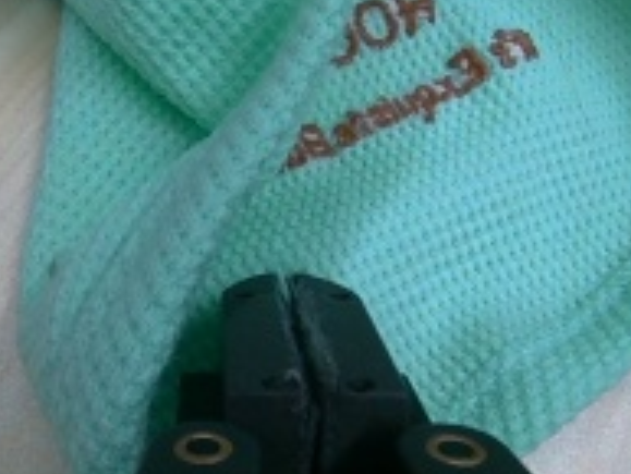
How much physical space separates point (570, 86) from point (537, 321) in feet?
0.16

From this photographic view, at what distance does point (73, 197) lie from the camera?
102 millimetres

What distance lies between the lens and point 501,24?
14.4 cm

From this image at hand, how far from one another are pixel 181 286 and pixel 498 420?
0.05m

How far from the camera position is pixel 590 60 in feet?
0.48

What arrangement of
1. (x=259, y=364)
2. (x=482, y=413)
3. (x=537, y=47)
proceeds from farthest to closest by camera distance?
(x=537, y=47) → (x=482, y=413) → (x=259, y=364)

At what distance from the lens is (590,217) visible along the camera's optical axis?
0.13 metres

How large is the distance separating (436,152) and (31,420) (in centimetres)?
8.3

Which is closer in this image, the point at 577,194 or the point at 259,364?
the point at 259,364

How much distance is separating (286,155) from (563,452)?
0.07 meters

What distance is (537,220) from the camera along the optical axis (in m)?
0.13

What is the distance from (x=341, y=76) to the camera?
0.440 feet

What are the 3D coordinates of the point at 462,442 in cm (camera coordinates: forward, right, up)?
(7.3, 1.5, -2.1)

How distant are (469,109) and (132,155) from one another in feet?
0.21

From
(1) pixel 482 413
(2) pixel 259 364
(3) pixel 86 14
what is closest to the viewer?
(2) pixel 259 364

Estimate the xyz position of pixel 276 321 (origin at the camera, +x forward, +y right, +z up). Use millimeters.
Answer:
(88, -5, -11)

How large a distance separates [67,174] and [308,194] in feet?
0.12

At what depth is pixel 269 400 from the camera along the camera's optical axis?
0.07m

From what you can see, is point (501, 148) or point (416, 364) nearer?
point (416, 364)

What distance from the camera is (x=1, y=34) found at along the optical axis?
12.9 centimetres

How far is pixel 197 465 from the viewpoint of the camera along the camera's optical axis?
6.5 cm

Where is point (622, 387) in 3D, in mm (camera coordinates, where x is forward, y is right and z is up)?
(123, 50, -25)
